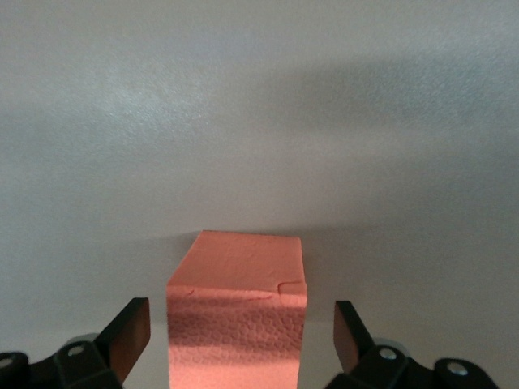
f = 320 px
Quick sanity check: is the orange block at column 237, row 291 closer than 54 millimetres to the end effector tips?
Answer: Yes.
